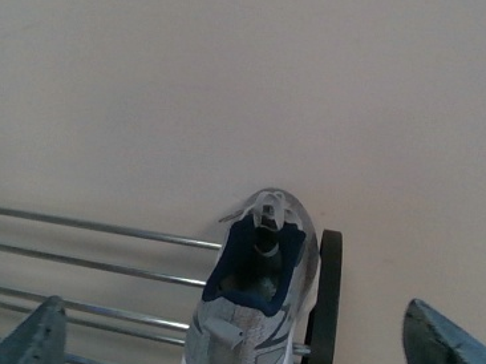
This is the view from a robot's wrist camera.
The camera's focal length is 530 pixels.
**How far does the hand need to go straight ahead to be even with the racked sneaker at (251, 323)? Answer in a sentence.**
Along the gripper's pointing direction, the racked sneaker at (251, 323) lies ahead of the fingertips by 175 mm.

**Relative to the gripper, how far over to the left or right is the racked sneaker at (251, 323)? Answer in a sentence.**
The sideways correction needed to align the end effector with the racked sneaker at (251, 323) is 30 mm to the right.

